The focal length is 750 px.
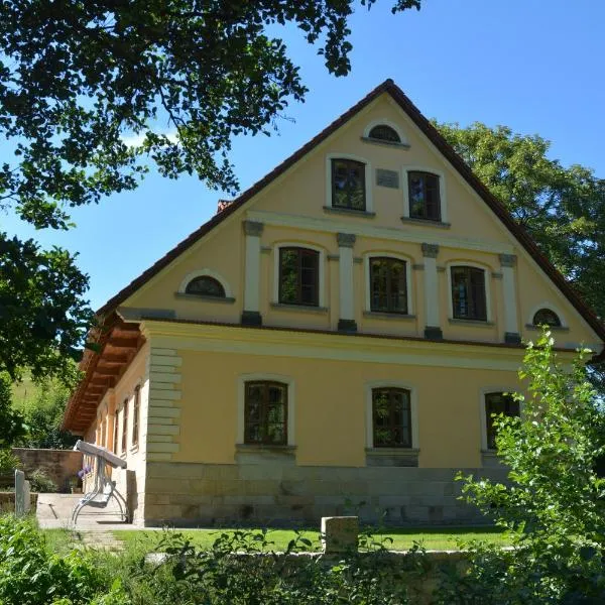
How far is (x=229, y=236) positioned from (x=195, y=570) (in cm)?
1255

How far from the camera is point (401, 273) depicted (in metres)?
19.5

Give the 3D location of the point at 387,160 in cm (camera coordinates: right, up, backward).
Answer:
(227, 378, -1998)

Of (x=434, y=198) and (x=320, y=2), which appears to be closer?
(x=320, y=2)

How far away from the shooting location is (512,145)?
3064 centimetres

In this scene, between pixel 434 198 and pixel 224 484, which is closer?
pixel 224 484

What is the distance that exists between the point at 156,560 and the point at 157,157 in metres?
4.88

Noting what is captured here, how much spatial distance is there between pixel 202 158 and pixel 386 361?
10028 millimetres

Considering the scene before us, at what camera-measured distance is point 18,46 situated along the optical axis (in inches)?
299

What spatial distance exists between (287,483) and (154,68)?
35.6 ft

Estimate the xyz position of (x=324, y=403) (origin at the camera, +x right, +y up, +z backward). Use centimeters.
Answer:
(51, -240, -1773)

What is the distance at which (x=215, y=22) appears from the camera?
816 centimetres

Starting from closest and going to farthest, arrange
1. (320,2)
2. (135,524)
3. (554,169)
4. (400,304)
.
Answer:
(320,2) < (135,524) < (400,304) < (554,169)

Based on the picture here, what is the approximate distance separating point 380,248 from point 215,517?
7.78 meters

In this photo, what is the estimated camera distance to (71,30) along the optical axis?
7.56 meters

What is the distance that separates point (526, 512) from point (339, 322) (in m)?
11.3

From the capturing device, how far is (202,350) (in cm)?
1689

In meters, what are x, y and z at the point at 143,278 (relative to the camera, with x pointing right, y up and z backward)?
(-3.50, 0.52, -16.53)

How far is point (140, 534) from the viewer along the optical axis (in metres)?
12.4

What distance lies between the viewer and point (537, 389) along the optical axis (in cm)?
833

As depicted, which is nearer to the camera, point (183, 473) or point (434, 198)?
point (183, 473)

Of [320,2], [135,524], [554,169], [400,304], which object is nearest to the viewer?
[320,2]

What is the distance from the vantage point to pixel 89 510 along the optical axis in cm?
2036
